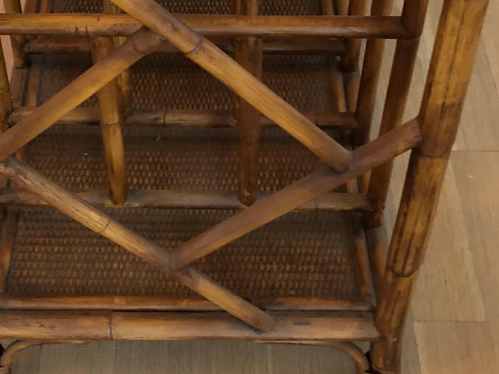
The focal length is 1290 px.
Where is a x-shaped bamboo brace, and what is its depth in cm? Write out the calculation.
Position in the image: (218, 70)
Opposite edges: (68, 85), (303, 202)
Apparent size = √((303 − 68)² + (202 − 85)²) = 263 px
Real size ≈ 19.4 cm
Depth = focal length × real size / apparent size = 1290 × 19.4 / 263 = 95.2 cm
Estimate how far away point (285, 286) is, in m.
1.119
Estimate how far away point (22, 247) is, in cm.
115.4
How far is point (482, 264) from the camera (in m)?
1.276
